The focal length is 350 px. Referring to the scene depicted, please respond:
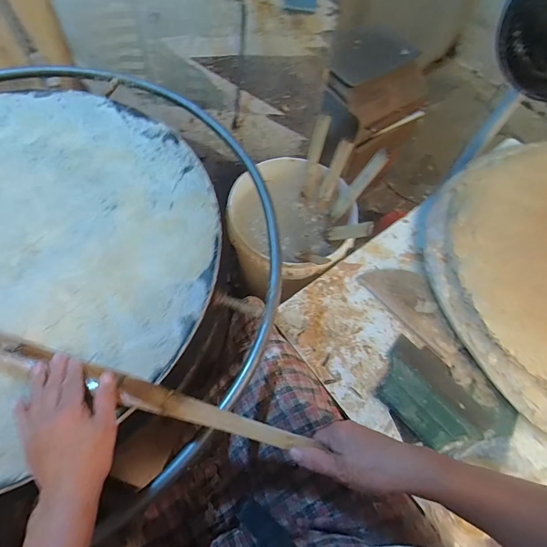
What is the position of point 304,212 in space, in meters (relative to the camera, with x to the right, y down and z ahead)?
(0.073, -0.146, 0.844)

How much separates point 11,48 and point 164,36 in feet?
1.105

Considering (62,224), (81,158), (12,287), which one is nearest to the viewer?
(12,287)

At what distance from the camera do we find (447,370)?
2.109 feet

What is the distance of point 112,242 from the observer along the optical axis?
1.695 ft

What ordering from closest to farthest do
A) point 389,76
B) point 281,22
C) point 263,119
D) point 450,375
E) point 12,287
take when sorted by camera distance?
point 12,287, point 450,375, point 281,22, point 263,119, point 389,76

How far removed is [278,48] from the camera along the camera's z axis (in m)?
0.782

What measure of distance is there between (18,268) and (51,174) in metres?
0.166

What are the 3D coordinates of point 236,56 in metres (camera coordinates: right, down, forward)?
(-0.084, -0.490, 0.800)

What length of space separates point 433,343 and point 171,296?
484 millimetres

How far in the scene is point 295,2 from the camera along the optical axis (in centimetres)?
70.8

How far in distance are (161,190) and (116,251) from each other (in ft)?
0.402

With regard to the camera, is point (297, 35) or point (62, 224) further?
point (297, 35)

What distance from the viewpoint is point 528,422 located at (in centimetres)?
59.5

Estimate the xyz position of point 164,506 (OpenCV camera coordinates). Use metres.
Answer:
(-0.167, 0.358, 0.544)

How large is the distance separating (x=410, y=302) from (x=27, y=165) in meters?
0.714

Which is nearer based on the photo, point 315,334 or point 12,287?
point 12,287

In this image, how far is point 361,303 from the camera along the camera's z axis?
0.703m

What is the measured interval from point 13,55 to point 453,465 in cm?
110.7

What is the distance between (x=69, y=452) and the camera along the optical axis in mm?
345

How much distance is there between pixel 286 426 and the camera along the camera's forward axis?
1.635 ft

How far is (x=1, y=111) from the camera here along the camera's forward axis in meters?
0.619
